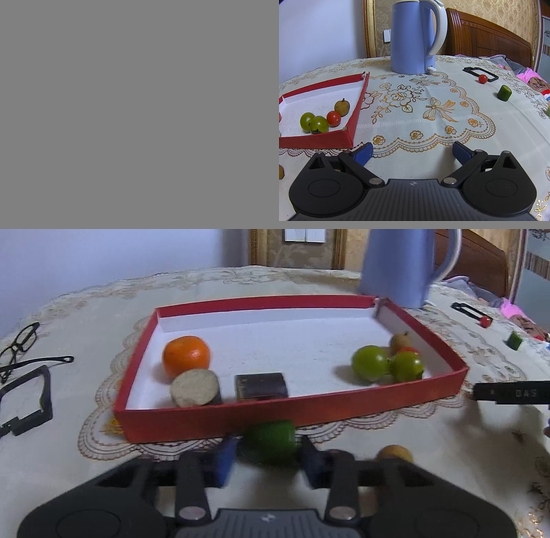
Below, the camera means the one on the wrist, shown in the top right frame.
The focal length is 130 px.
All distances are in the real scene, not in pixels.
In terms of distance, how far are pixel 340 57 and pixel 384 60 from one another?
542 millimetres

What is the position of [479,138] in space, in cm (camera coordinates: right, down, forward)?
(9.5, 3.6, 16.3)

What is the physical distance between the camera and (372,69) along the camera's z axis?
1.336 feet

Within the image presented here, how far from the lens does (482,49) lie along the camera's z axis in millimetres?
910

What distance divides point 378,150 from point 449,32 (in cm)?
100.6

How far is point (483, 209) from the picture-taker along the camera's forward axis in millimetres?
34

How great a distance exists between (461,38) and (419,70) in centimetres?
75.2

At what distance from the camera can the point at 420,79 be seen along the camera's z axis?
0.321m

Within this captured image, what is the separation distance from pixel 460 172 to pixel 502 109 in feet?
0.752

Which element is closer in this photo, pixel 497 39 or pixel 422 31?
pixel 422 31

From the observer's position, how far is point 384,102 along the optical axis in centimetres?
23.8

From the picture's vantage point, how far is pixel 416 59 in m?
0.329

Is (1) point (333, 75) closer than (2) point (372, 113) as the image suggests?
No

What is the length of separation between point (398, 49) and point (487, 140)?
311 millimetres

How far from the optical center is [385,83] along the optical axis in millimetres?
308

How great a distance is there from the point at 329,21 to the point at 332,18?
31 millimetres

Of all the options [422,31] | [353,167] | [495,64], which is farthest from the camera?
[495,64]

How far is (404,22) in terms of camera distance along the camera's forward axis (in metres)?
0.273

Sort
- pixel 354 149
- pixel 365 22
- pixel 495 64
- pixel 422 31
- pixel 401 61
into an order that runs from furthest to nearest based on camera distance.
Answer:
pixel 365 22
pixel 495 64
pixel 401 61
pixel 422 31
pixel 354 149

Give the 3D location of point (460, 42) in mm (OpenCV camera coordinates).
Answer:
(365, -545, 825)

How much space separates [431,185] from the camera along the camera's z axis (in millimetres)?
53

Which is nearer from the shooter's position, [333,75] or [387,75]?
[387,75]

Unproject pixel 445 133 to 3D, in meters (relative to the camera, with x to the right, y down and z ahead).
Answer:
(0.045, 0.028, 0.173)
